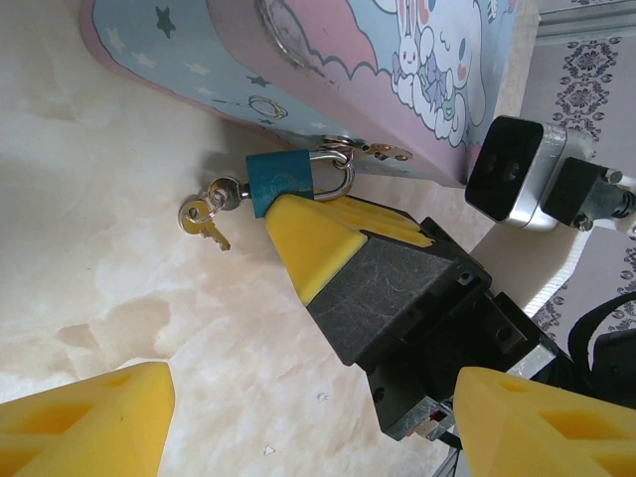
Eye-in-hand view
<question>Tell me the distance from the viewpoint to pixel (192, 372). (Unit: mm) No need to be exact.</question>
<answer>169 mm</answer>
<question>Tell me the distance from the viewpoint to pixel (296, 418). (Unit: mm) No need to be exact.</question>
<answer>243 mm</answer>
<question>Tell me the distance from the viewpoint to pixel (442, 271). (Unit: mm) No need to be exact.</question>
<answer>143 mm</answer>
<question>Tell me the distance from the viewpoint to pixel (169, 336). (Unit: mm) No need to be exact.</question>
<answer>157 mm</answer>
